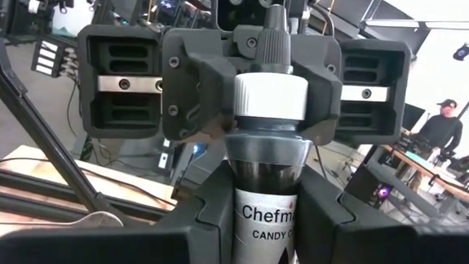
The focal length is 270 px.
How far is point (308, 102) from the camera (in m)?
0.093
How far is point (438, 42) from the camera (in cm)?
452.3
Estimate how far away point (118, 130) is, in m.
0.152
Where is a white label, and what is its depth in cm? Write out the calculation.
Pixel: (265, 211)
Edges: (235, 233), (293, 236)
Size in the image = sqrt((293 - 235)^2 + (236 - 233)^2) = 58 px
Actual size ≈ 1.8 cm
Distance = focal length * actual size / size in the image = 270 * 1.8 / 58 = 8.4 cm
